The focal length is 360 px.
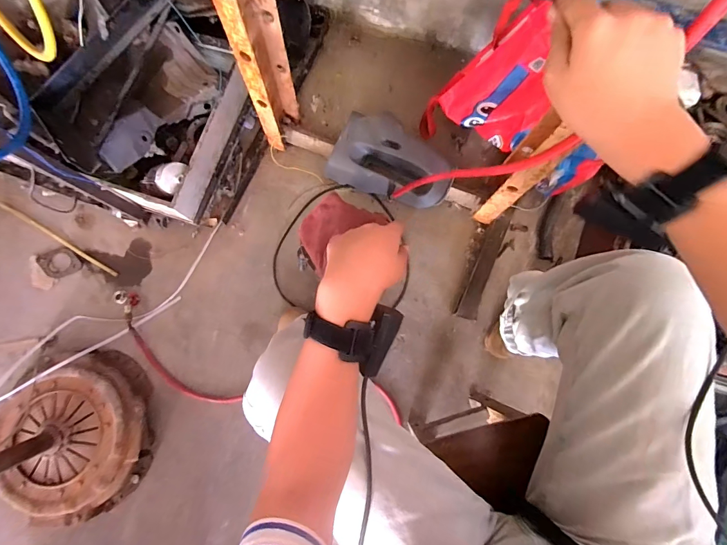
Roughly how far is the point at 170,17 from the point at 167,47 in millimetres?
61

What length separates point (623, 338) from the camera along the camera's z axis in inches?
16.67

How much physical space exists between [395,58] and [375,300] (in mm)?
911

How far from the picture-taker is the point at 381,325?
36.0cm

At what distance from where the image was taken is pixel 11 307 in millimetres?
872

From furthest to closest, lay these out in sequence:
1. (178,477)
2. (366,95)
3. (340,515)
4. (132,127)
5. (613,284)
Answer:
(366,95), (178,477), (132,127), (613,284), (340,515)

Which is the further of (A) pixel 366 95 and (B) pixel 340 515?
(A) pixel 366 95

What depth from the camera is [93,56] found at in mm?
744

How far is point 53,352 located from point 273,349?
77.6cm

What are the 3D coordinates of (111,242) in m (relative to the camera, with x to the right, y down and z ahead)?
(-0.655, -0.079, 0.916)

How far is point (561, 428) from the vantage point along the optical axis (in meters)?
0.474

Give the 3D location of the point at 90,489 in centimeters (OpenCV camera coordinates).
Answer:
(-57.5, 45.7, 74.9)

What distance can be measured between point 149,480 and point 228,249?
22.13 inches

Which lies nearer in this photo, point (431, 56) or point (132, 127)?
point (132, 127)

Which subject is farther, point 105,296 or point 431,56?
point 431,56

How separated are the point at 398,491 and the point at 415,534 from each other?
0.051 meters

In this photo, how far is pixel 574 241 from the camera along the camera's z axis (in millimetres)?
907

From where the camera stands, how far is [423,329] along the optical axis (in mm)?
872

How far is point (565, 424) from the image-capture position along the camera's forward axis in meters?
0.466

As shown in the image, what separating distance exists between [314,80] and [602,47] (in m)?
0.875

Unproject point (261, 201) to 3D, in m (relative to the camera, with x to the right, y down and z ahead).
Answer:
(-0.267, -0.185, 0.931)

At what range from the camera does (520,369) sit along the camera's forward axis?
84.2 cm

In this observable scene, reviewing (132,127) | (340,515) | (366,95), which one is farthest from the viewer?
(366,95)
